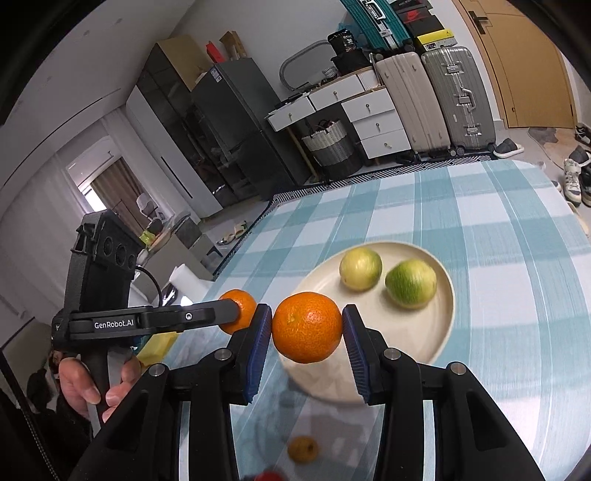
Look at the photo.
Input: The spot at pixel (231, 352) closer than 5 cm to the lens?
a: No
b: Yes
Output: a
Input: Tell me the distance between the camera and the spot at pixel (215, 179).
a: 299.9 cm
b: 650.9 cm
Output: a
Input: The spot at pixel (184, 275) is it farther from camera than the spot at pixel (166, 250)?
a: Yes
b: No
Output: b
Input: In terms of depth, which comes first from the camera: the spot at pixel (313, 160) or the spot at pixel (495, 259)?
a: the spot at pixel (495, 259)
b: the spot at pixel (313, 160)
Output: a
